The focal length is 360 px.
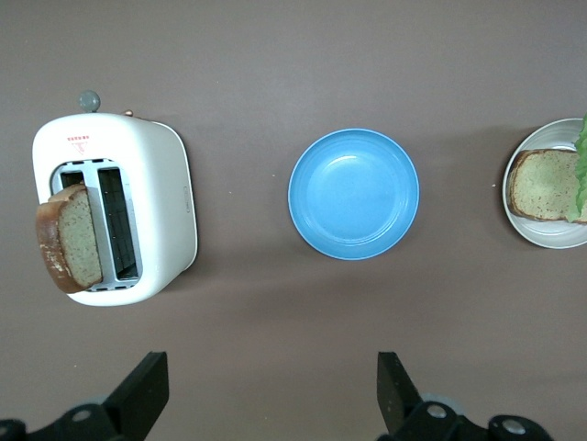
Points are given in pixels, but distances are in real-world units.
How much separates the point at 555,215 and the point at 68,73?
77.2cm

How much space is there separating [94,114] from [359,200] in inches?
14.56

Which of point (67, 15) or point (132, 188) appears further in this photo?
point (67, 15)

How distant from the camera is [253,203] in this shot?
55.9 centimetres

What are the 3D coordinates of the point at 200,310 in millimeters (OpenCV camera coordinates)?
(-159, 142, 587)

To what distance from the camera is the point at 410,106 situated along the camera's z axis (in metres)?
0.538

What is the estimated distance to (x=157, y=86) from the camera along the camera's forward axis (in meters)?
0.528

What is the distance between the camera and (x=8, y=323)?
586 millimetres

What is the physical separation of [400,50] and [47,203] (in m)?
0.497

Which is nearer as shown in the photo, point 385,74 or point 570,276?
point 385,74

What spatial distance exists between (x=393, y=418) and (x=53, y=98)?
0.623 meters

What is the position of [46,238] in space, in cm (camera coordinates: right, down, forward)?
(-23.6, 1.3, 33.2)

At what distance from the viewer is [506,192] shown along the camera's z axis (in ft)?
1.800

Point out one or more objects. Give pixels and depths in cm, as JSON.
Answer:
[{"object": "toaster", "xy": [156, 193], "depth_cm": 40.8}]

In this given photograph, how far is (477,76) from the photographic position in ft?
1.746

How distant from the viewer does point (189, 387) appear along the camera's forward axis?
611mm

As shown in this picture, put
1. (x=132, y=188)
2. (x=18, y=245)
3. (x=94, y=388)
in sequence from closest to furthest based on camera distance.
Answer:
(x=132, y=188), (x=18, y=245), (x=94, y=388)

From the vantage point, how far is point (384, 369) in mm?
135
